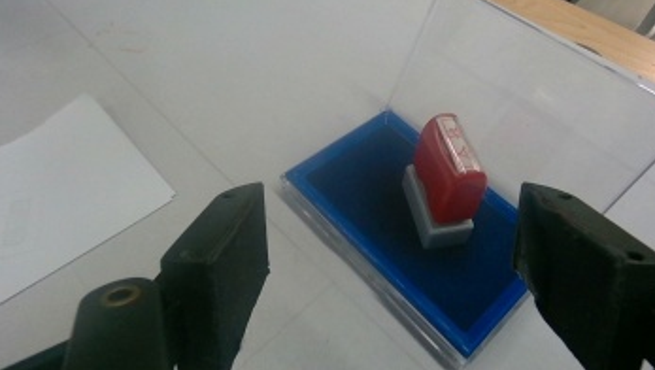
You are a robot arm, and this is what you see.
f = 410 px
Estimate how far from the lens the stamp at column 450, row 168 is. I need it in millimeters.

172 millimeters

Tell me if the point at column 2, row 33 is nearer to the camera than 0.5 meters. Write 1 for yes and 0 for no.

1

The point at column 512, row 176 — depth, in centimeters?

25.3 centimeters

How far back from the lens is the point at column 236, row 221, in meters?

0.083 meters

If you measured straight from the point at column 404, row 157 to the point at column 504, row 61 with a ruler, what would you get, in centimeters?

7.7 centimeters

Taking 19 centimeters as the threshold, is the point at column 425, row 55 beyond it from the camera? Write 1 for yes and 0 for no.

1

